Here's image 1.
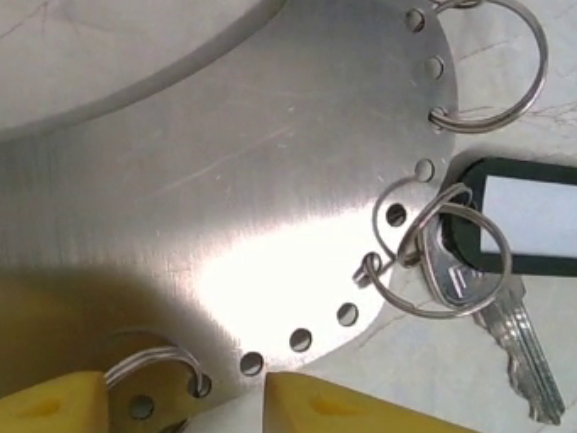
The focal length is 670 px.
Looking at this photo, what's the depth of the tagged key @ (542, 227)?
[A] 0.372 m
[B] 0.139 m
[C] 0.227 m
B
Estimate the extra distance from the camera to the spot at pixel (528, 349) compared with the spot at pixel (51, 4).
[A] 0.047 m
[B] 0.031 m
A
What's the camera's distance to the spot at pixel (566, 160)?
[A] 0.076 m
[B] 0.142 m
B
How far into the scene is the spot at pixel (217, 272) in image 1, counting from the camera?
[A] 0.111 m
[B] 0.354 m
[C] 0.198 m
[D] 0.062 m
A
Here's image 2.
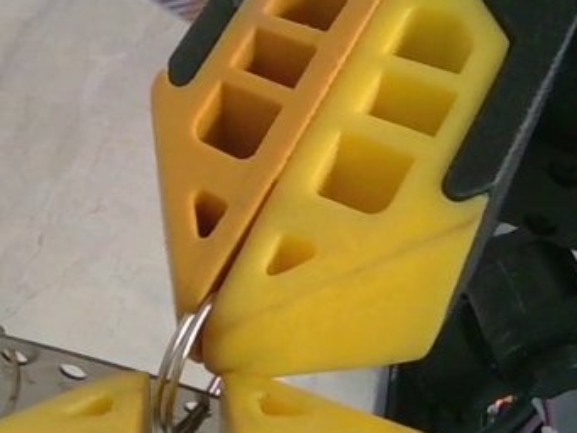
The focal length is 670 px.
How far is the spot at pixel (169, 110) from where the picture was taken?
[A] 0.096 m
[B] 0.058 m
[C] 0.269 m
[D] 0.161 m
A
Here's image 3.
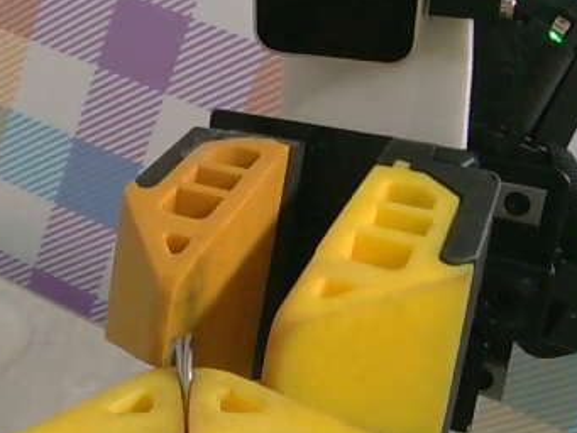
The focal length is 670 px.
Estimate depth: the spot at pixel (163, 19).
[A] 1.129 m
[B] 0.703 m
B
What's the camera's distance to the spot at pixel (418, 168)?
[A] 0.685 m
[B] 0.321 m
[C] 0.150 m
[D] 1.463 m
C
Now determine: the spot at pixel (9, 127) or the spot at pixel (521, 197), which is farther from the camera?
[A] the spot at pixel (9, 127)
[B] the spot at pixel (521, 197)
A
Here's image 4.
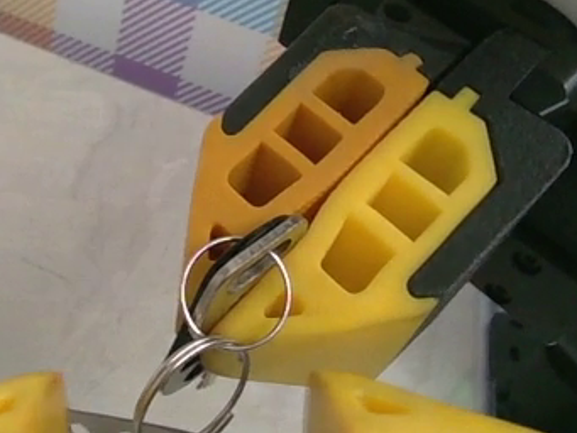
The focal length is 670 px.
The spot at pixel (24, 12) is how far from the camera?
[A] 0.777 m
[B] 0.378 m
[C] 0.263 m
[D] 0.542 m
A
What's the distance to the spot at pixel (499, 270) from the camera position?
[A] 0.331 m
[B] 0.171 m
B
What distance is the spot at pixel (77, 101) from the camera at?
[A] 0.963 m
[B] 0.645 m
B
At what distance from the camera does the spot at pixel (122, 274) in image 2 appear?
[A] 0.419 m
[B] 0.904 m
A
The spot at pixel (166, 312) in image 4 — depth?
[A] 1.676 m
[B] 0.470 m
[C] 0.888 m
B
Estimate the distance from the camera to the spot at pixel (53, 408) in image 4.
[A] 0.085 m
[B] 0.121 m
A
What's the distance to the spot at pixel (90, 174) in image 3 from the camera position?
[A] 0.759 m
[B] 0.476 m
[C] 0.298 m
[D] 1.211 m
A
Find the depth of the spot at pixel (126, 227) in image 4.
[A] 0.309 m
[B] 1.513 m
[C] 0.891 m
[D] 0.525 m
D
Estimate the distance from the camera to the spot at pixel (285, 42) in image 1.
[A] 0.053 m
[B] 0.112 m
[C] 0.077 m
B
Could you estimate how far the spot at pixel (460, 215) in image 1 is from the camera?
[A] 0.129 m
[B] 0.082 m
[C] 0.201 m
A
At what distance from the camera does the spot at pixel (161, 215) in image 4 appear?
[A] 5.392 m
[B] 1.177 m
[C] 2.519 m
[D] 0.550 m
D
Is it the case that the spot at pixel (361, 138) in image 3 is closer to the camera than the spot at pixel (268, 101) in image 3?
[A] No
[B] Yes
B
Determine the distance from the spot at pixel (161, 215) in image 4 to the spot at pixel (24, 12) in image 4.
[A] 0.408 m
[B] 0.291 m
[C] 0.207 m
A
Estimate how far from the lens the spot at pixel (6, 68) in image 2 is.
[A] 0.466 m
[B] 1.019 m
A
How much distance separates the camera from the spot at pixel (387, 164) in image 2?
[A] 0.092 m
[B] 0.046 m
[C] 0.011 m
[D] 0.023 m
A
